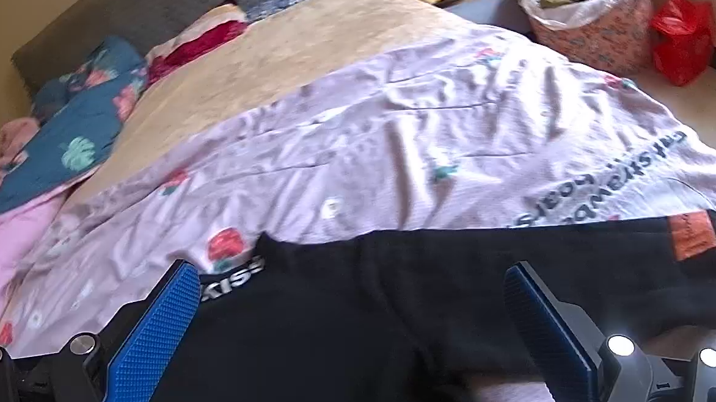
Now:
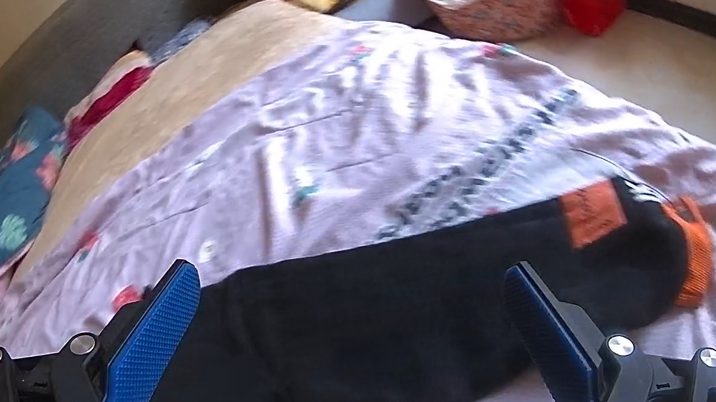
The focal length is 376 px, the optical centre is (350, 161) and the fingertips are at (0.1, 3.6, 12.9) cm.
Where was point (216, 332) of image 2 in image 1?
[344, 287]
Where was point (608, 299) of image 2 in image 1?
[700, 302]
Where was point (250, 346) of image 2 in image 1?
[387, 303]
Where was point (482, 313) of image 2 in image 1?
[605, 298]
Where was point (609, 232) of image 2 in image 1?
[704, 251]
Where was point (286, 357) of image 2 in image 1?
[426, 318]
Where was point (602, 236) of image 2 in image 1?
[698, 254]
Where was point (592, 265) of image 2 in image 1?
[689, 274]
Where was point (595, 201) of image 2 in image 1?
[696, 225]
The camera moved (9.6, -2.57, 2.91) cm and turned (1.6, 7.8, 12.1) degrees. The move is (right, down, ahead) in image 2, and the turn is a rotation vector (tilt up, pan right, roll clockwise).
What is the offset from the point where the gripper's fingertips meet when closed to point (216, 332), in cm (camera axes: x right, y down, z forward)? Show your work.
In image 1: (344, 287)
Lens distortion: too large to triangulate
Depth by eye ~ 29.0 cm
Right of the camera ~ -11.8 cm
Down from the camera ~ 15.0 cm
From the fingertips = (right, down, depth) - fingertips = (-11.8, 15.0, 29.0) - (0.1, 3.6, 12.9) = (-11.9, 11.4, 16.1) cm
Would closing now pinch that exact spot? no
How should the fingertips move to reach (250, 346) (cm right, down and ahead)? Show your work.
In image 1: (387, 303)
Lens distortion: too large to triangulate
Depth by eye ~ 26.8 cm
Right of the camera ~ -8.0 cm
Down from the camera ~ 14.9 cm
From the fingertips = (right, down, depth) - fingertips = (-8.0, 14.9, 26.8) - (0.1, 3.6, 12.9) = (-8.1, 11.3, 13.9) cm
Would closing now pinch that exact spot? no
